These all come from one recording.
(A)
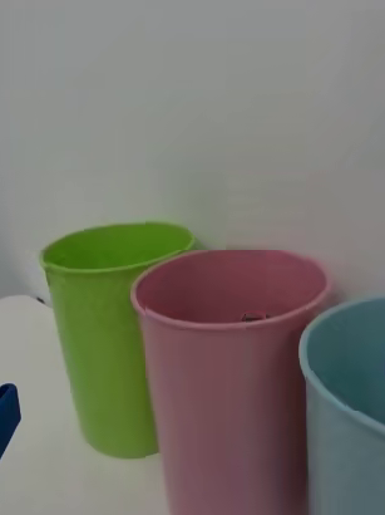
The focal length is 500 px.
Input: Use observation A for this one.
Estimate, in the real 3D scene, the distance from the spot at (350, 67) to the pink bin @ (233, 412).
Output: ~28.2 cm
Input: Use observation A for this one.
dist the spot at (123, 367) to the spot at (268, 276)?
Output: ~17.0 cm
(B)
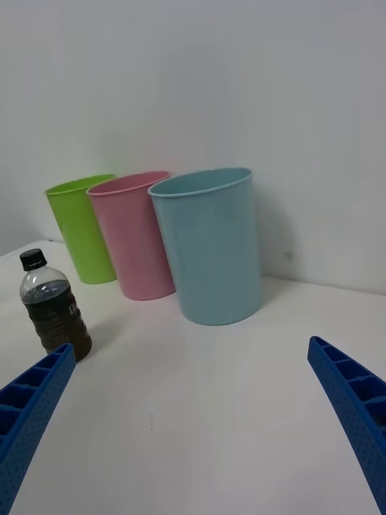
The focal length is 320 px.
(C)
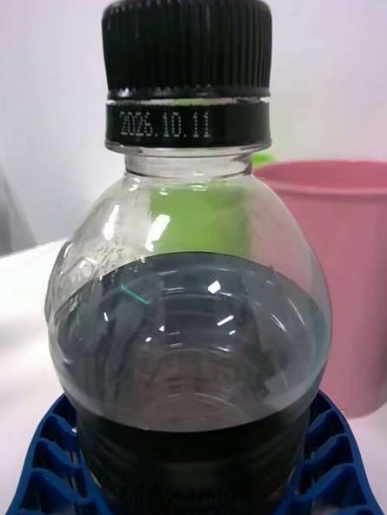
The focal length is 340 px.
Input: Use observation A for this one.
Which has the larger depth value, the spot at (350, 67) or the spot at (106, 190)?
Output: The spot at (106, 190)
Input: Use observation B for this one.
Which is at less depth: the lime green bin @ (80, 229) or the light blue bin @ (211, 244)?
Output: The light blue bin
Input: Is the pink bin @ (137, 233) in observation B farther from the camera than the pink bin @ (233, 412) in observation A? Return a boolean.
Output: True
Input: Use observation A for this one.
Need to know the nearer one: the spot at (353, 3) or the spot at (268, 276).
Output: The spot at (353, 3)
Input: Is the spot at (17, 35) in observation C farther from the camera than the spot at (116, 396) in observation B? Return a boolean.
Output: True
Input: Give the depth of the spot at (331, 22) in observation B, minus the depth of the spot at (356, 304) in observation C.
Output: 13.1 cm
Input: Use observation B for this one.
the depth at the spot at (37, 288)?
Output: ~43.6 cm
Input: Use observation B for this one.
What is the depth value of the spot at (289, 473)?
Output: ~29.3 cm
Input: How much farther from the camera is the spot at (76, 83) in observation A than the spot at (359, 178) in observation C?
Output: 30.4 cm
